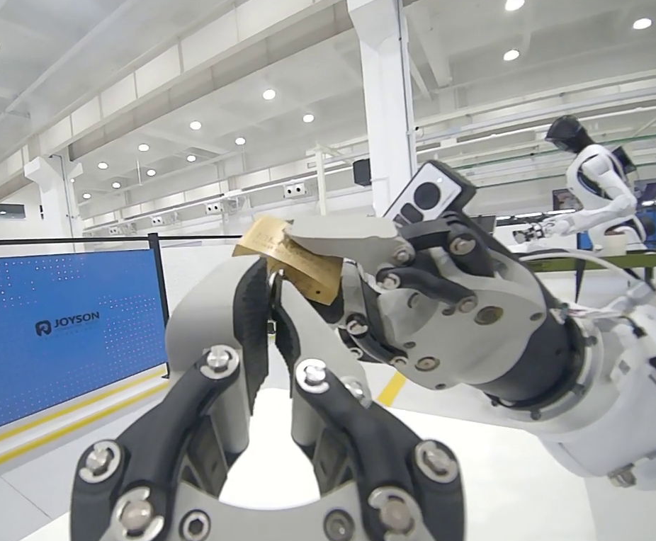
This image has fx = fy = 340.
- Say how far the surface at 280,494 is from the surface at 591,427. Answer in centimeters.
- About 39.4 centimeters.
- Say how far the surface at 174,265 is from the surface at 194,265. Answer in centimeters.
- About 21.9 centimeters.
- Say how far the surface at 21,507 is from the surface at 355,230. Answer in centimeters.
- About 180.6 centimeters.
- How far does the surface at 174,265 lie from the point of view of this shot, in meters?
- About 2.660 meters.
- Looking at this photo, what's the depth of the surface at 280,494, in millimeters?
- About 436 millimeters.
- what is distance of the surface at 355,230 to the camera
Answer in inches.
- About 5.7 inches.
